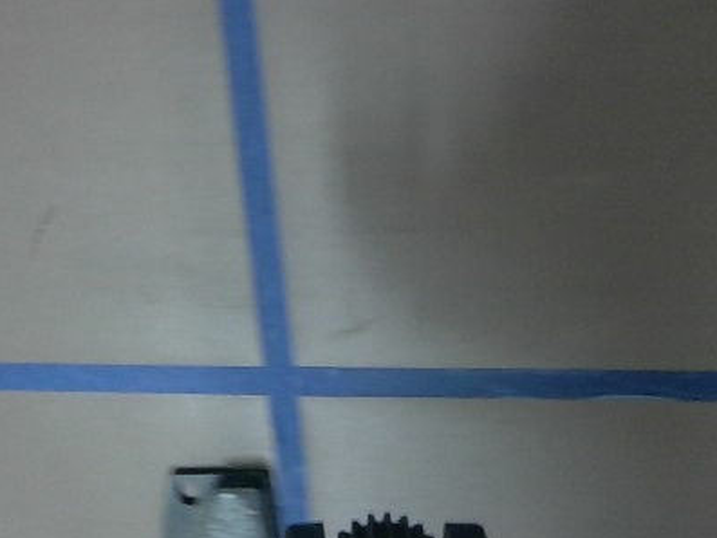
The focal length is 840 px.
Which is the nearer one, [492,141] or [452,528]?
[452,528]

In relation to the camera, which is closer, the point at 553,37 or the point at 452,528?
the point at 452,528

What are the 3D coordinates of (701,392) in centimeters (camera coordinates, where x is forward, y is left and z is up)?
(25.1, -10.0, -3.6)

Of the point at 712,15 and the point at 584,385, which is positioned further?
the point at 584,385

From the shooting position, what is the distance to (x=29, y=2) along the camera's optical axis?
8.94 inches

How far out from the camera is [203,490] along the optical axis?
0.883 feet

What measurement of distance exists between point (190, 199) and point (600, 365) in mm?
129

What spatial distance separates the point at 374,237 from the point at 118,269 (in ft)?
0.255

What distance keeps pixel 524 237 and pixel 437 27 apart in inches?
2.47

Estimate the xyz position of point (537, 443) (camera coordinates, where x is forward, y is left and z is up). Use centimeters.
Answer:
(25.8, -5.4, -5.3)

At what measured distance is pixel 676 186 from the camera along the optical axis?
0.766ft

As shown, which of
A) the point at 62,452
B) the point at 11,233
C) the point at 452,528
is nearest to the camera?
the point at 452,528

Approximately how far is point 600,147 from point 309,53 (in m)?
0.083

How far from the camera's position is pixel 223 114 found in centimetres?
23.4

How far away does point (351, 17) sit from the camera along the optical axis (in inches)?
8.83

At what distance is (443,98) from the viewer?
0.753 ft

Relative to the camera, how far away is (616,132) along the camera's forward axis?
0.755 feet

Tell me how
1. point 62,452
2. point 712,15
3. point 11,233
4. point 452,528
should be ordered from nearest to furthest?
point 452,528, point 712,15, point 11,233, point 62,452

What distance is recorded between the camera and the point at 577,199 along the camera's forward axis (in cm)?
23.6

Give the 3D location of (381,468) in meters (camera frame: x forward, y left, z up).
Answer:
(0.263, -0.007, -0.063)

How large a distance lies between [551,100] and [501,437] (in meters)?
0.102

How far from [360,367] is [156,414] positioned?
0.220 feet

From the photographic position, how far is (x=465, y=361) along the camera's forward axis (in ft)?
0.825
